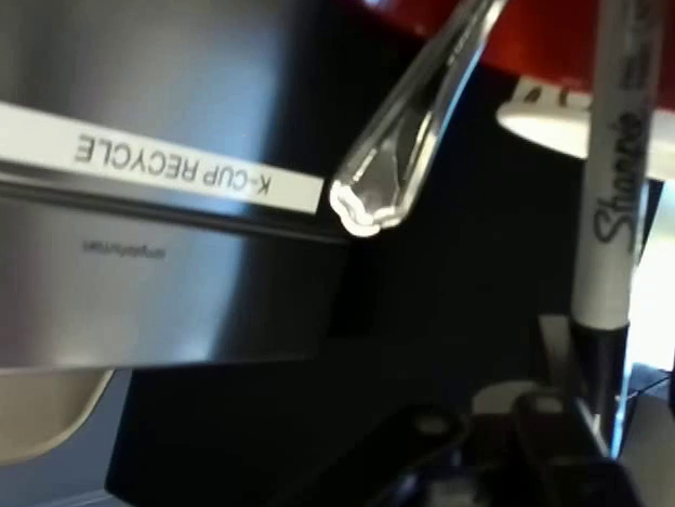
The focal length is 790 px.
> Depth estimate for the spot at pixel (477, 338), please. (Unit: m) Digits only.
0.297
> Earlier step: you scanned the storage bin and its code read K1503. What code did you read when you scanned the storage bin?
The code was K1503.
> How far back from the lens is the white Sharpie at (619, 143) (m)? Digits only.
0.136
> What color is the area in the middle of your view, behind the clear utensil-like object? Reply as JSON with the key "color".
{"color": "black"}
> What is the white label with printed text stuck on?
The white label is stuck on a shiny silver metal container.
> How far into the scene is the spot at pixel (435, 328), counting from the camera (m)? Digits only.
0.304
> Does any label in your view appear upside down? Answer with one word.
Yes
